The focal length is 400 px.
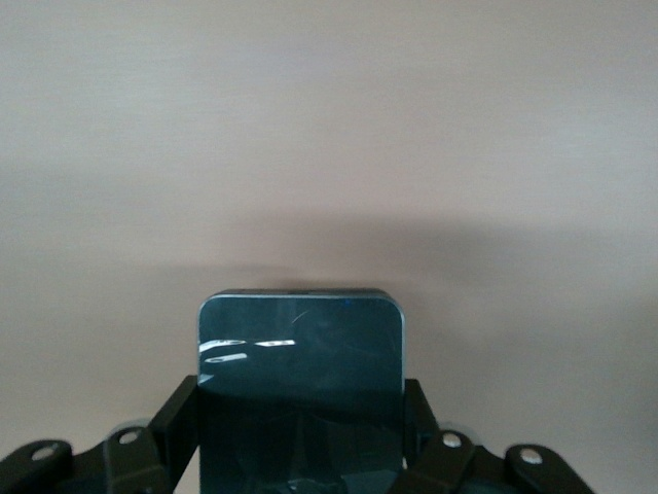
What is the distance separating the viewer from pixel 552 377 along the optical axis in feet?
0.72

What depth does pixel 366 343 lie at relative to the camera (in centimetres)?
13.6

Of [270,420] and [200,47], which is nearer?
[270,420]

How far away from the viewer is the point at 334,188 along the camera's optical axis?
0.20 metres

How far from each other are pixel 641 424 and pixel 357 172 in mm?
215

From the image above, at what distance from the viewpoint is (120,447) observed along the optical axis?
4.17 inches

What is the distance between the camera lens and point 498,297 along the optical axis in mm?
211

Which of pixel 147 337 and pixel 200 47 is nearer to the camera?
pixel 200 47

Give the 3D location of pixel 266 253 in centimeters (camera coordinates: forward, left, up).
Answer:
(20.5, 3.3, -0.3)

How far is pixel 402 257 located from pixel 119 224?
145 mm

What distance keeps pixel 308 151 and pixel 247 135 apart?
3.1 centimetres

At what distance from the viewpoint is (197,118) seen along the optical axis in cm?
19.2

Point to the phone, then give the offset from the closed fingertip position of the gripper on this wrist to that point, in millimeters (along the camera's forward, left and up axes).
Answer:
(298,385), offset (-27, 0, 13)

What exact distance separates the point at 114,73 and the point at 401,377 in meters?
0.19

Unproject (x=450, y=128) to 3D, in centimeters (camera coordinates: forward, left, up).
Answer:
(19.5, -5.9, 5.9)

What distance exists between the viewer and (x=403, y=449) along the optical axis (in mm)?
136

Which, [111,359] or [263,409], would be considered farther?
[111,359]

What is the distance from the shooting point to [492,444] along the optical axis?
8.90 inches
